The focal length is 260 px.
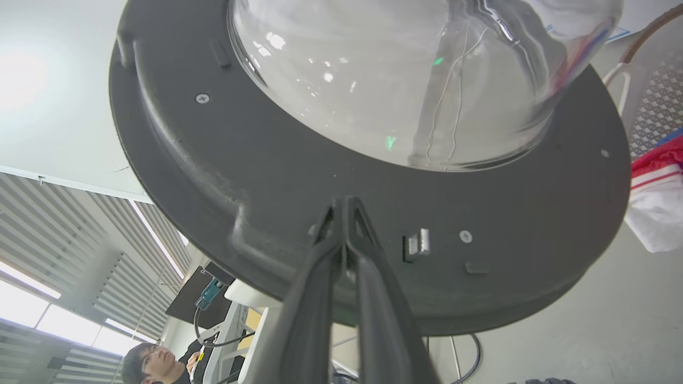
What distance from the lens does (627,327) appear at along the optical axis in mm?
389

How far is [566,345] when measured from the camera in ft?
1.551

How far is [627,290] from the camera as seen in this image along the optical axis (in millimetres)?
398

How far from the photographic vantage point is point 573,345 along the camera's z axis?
461 millimetres

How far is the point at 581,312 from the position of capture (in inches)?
18.13

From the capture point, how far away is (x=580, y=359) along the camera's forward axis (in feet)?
1.455

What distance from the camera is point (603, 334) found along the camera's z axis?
41.9 cm

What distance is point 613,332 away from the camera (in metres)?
0.406
